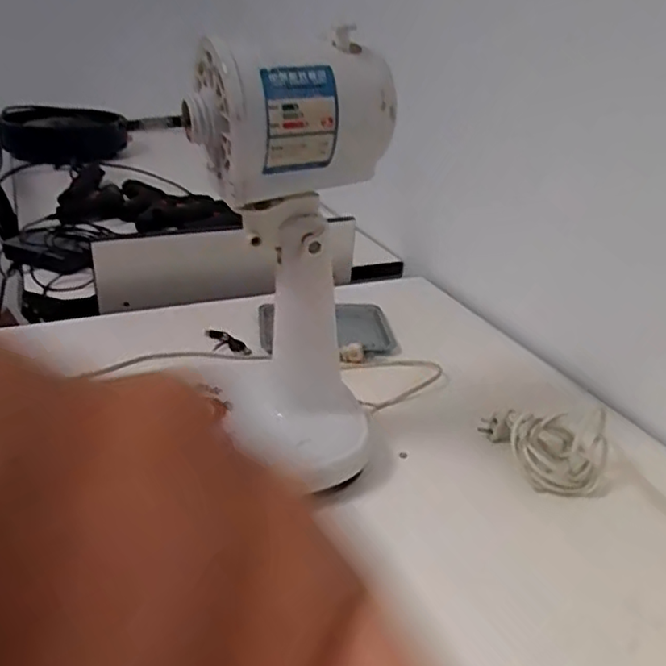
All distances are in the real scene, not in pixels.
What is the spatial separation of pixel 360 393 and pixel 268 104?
13.83 inches

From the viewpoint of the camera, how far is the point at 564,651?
16.48 inches

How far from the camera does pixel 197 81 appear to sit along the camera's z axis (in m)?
0.444

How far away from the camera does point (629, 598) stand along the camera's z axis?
482 millimetres

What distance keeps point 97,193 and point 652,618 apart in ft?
3.591

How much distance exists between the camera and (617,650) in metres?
0.432

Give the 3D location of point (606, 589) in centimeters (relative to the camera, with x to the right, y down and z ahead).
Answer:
(20.9, 19.6, 48.6)

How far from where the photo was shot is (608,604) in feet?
1.546

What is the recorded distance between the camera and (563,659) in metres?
0.413

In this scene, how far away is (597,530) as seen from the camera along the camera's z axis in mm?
549

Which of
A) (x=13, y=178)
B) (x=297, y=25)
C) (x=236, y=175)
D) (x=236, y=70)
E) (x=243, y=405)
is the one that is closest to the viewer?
(x=236, y=70)

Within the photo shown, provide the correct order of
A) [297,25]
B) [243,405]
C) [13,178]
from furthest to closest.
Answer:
[13,178] → [297,25] → [243,405]

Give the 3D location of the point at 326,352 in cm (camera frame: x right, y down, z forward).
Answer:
(-0.6, 1.8, 56.8)

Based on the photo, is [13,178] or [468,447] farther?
[13,178]

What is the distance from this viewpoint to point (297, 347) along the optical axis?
1.832 ft

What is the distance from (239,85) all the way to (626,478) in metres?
0.481

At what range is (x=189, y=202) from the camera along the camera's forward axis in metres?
1.159

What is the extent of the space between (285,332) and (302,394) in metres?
0.066

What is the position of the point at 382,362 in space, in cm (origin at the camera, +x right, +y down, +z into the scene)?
(6.0, 3.5, 76.3)

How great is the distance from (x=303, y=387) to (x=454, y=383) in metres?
0.210

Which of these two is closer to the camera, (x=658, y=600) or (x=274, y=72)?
(x=274, y=72)

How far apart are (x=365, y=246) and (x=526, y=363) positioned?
41.8 centimetres
